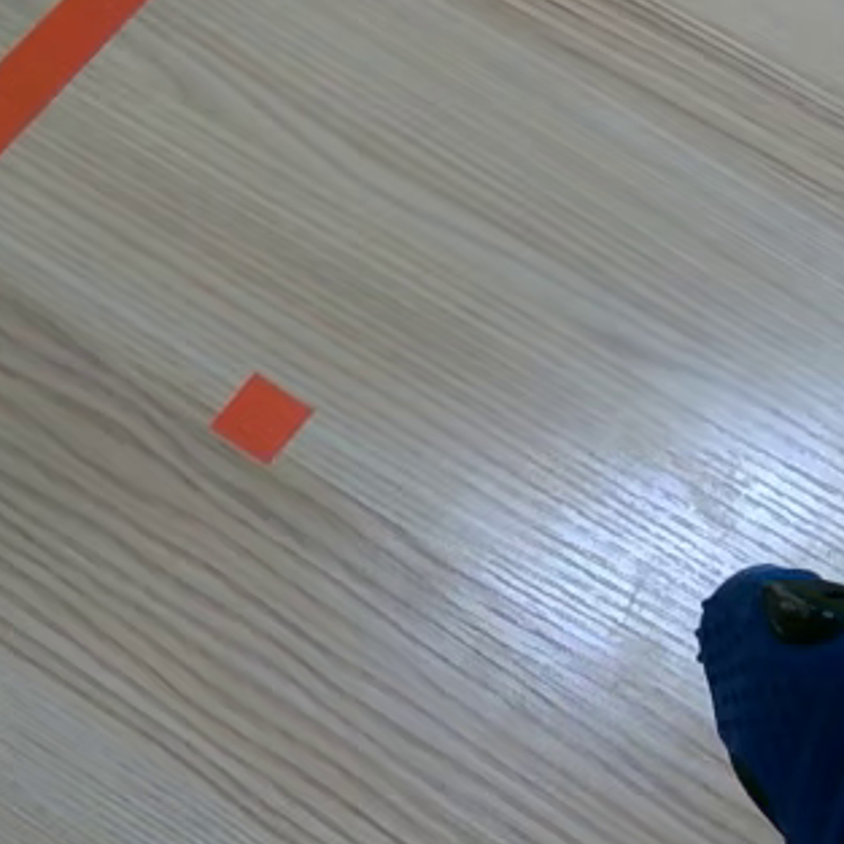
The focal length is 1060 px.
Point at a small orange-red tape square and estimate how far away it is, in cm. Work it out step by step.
Location: (260, 419)
Endpoints: (241, 450), (281, 389)
Size in the image = √((281 - 241)² + (450 - 389)²) = 73 px
Real size ≈ 2.0 cm
Distance from the camera = focal length · real size / size in the image = 1060 · 2.0 / 73 = 29.0 cm
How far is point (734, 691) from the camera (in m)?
0.107
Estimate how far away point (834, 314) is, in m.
0.310
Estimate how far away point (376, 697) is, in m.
0.265
